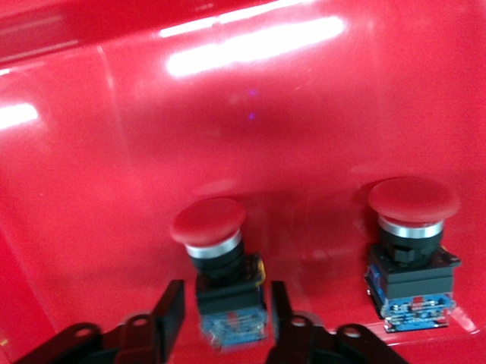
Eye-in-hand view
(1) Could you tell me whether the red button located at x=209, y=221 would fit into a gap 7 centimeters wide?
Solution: yes
